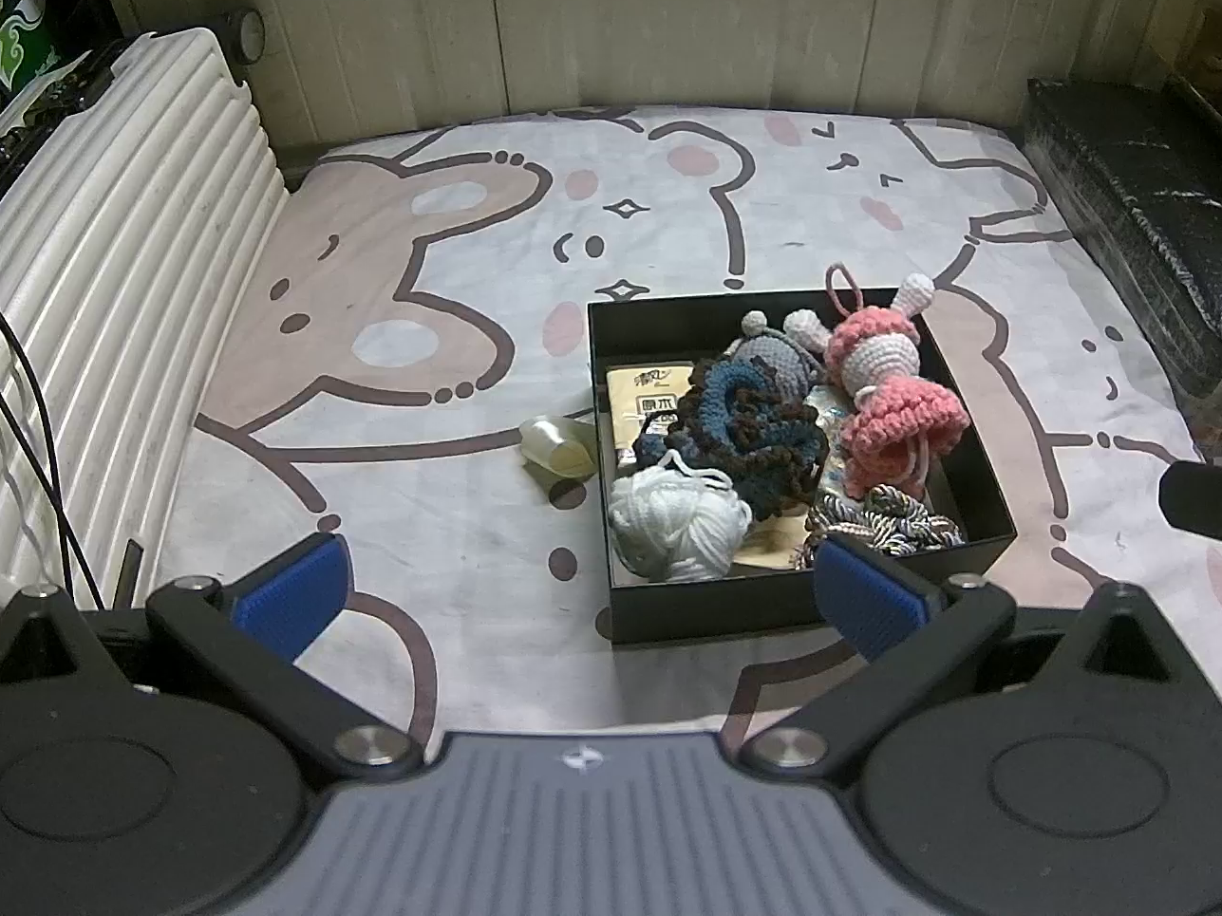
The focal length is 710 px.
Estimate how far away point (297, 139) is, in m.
0.654
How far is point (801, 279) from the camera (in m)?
0.499
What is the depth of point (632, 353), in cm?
42.4
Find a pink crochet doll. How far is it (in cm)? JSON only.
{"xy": [884, 391], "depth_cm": 33.3}
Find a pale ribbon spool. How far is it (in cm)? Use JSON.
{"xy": [558, 444], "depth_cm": 38.4}
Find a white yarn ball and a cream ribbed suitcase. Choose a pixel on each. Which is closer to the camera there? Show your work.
White yarn ball: at (677, 527), depth: about 28.8 cm
Cream ribbed suitcase: at (60, 290), depth: about 32.1 cm
Comparison: 28.8 < 32.1
Closer: white yarn ball
